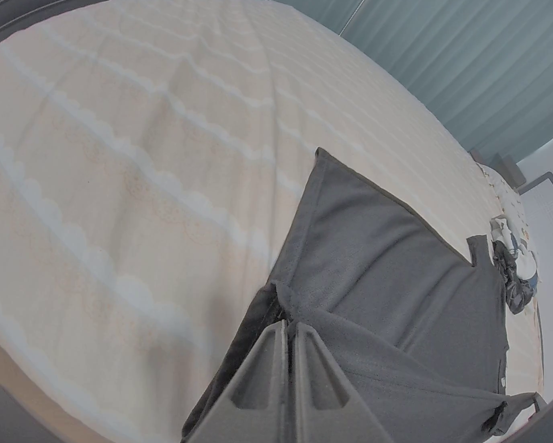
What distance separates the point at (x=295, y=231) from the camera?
The depth of the point at (x=295, y=231) is 17.3 centimetres.
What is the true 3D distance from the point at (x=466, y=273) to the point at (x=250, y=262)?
The point at (x=250, y=262) lies at a distance from the point at (x=466, y=273) of about 38.9 centimetres.
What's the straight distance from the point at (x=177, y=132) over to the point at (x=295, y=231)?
A string stretched from the point at (x=177, y=132) to the point at (x=295, y=231) would measure 13.9 centimetres.
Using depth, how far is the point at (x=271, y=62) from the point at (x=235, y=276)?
A string stretched from the point at (x=271, y=62) to the point at (x=235, y=276) would measure 36.7 centimetres.
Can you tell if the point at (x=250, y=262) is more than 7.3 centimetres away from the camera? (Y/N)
Y
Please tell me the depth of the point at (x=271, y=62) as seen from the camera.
Measured from the camera, the point at (x=271, y=62) is 31.7 centimetres away.
